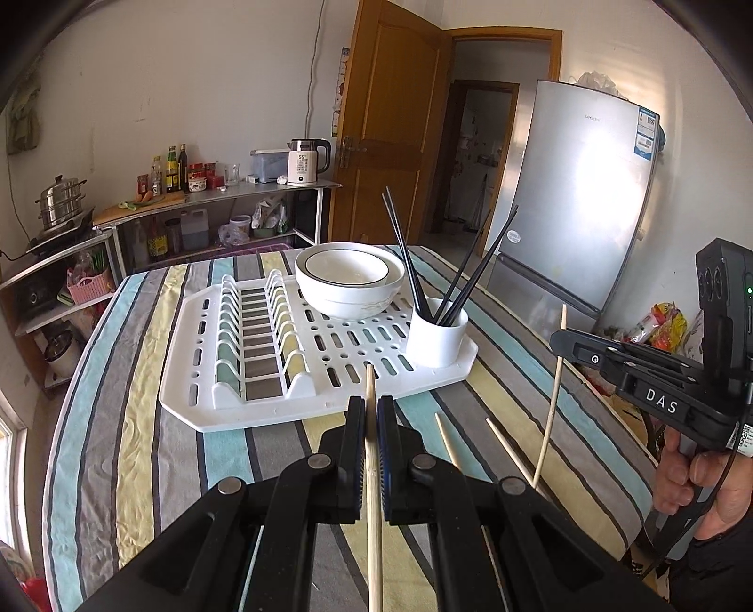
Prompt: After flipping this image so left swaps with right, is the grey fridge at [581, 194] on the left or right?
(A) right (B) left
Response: (B)

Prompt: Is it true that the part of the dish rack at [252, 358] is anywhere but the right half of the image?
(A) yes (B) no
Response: (A)

